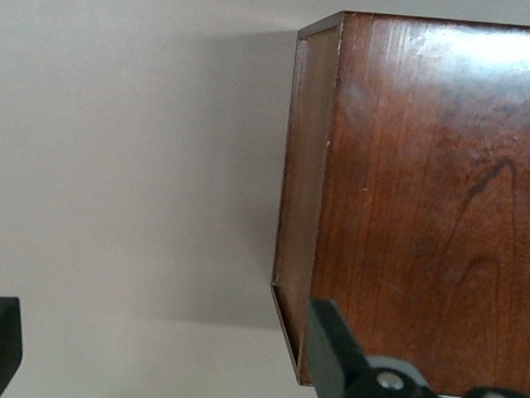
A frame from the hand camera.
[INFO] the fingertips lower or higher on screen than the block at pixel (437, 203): Lower.
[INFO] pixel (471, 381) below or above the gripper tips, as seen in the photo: Below.
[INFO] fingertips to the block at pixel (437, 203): 348 millimetres.
